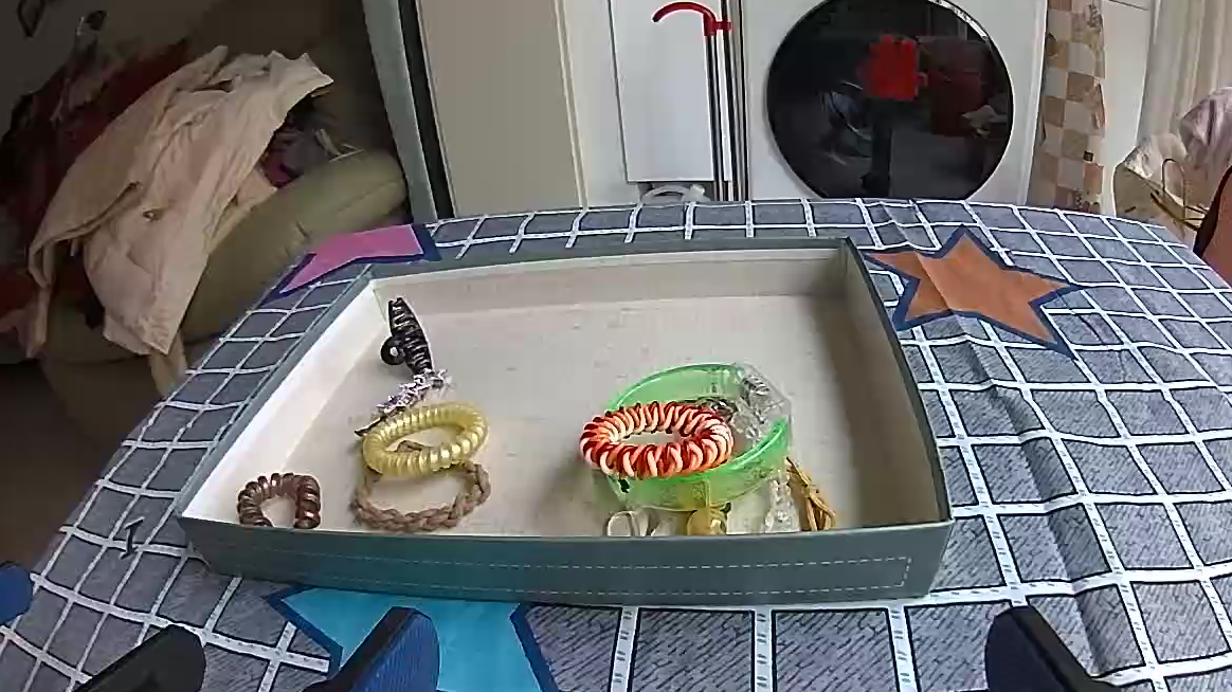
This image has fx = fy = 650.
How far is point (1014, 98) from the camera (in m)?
1.084
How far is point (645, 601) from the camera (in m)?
0.205
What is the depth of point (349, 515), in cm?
24.2
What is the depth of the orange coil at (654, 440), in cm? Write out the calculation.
Actual span ≈ 5.3 cm
Edges: (580, 446), (733, 434)
Span in pixels = √((733 − 580)² + (446 − 434)²) = 153 px
Depth = focal length × actual span ÷ span in pixels = 650 × 5.3 ÷ 153 = 22.5 cm
